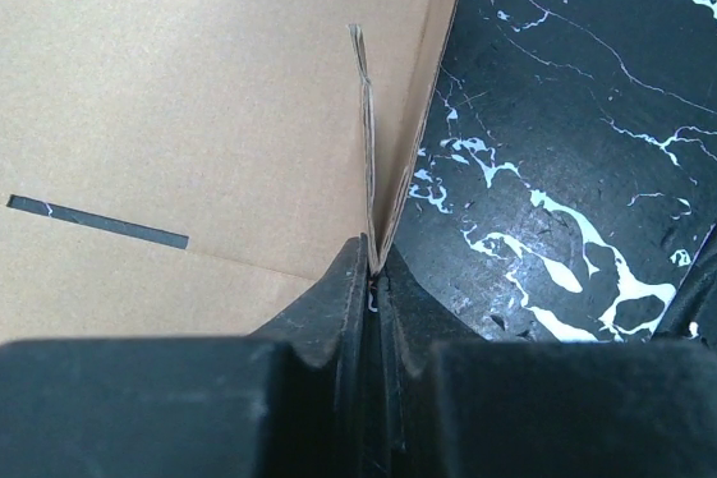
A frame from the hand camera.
Looking at a transparency of this image from the side where it reads correctly, is the slit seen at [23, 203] to the left or right?
Left
Suppose the slit gets bumped rightward in the photo. Does that move it toward the centre?
Yes
